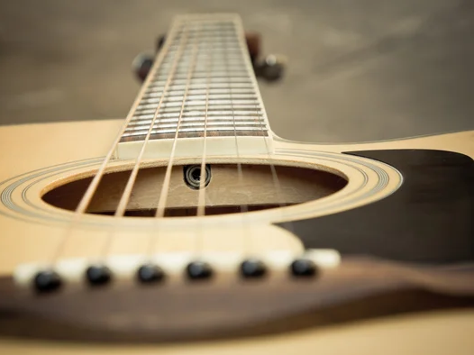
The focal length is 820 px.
Q1. Tell me the distance from the viewpoint to the sound hole at [188, 194].
A1. 27.1 centimeters.

Q2. Tell me the distance from the viewpoint to the point at [241, 309].
A2. 15.9 centimeters.

Q3. Tell me the distance from the viewpoint to the point at [334, 296].
A3. 16.2 centimeters.

Q4. Tell me the distance from the viewpoint to the point at [273, 268].
A4. 17.1 centimeters.

Q5. Tell me the distance from the viewpoint to the point at [276, 180].
A5. 26.8 centimeters.

Q6. Judging from the image, how far is the point at [334, 296] from the sound hole at [188, 194]?
A6. 11.5 centimeters.

